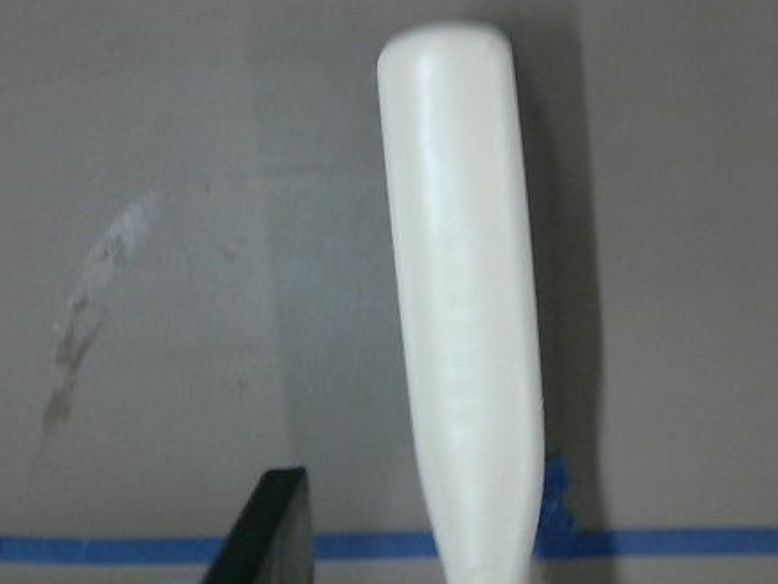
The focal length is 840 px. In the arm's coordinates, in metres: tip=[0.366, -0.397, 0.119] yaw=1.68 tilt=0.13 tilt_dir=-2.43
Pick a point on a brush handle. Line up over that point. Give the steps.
Brush handle: pixel (450, 123)
Going straight down, the gripper lands at: (559, 345)
Gap right in the picture: about -0.029 m
Gap up in the picture: about 0.075 m
Picture right, in the arm's axes = (cos(yaw), sin(yaw)) = (cos(1.68), sin(1.68)) = (-0.109, 0.994)
Picture up, in the arm's axes = (-sin(yaw), cos(yaw)) = (-0.994, -0.109)
Move = gap right * picture right + gap up * picture up = -0.029 * (-0.109, 0.994) + 0.075 * (-0.994, -0.109) = (-0.071, -0.037) m
Target = tip + move = (0.366, -0.397) + (-0.071, -0.037) = (0.295, -0.434) m
Length of the move = sqrt((-0.071)^2 + (-0.037)^2) = 0.080 m
Lined up before the move (within 0.02 m)? 0.080 >= 0.02, so no
